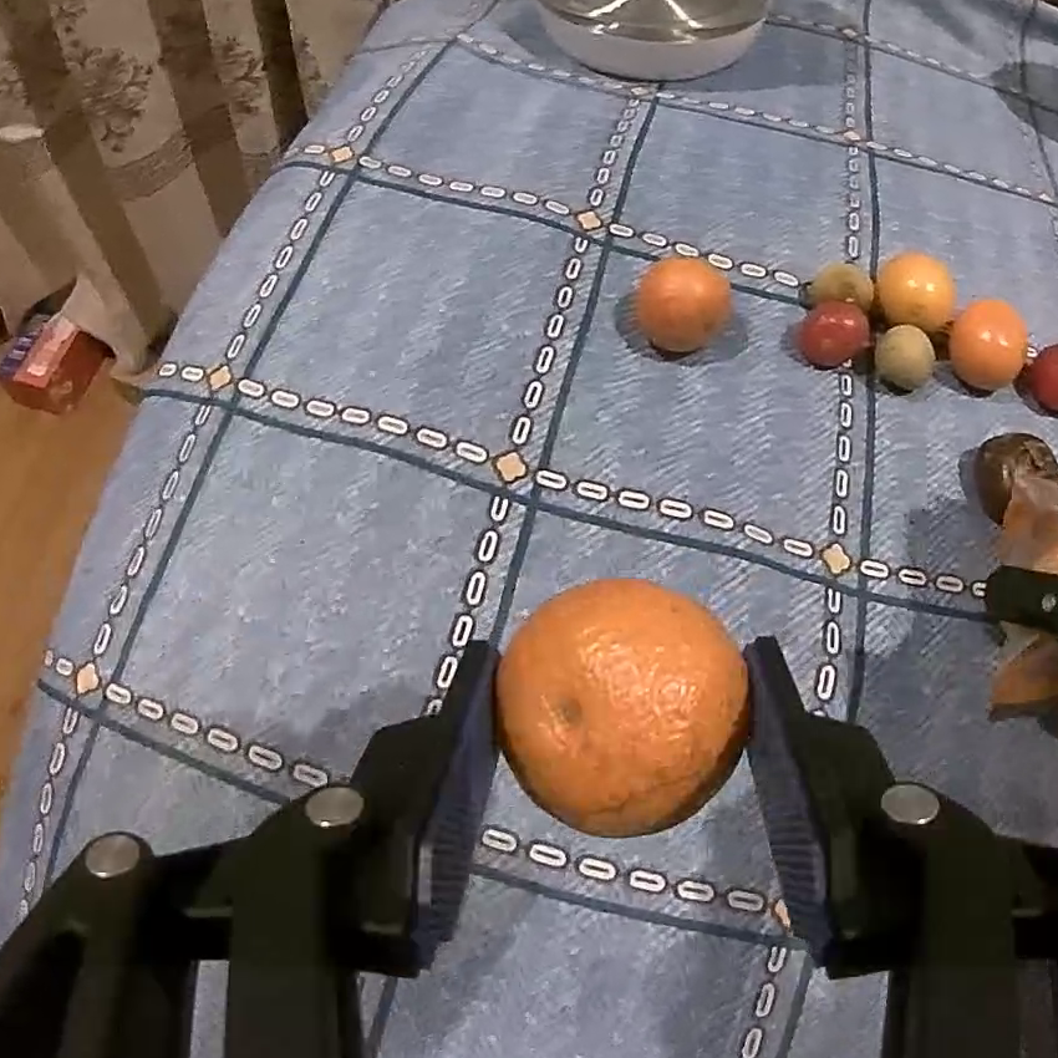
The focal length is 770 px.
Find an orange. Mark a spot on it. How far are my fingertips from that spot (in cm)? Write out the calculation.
Where the fingertips would meet: pixel (621, 663), depth: about 13.1 cm
Orange: pixel (617, 678), depth: about 10.2 cm
Ahead = object depth - fingertip depth = 10.2 - 13.1 = -2.9 cm
Right of the fingertips: about 0.0 cm
Down from the fingertips: about -0.5 cm
Straight-line distance = sqrt(ahead^2 + right^2 + down^2) = sqrt((-2.9)^2 + 0.0^2 + (-0.5)^2) = 2.9 cm
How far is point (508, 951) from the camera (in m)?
0.198
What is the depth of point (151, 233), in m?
0.782
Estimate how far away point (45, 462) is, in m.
1.049
